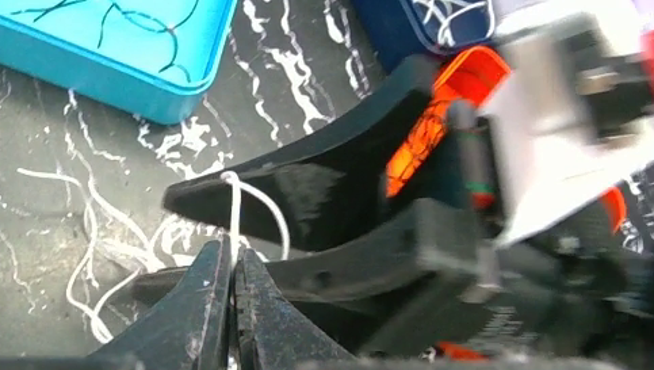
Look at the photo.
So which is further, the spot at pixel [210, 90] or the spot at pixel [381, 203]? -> the spot at pixel [210, 90]
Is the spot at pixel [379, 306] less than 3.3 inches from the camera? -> no
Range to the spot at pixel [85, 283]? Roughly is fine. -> 14 inches
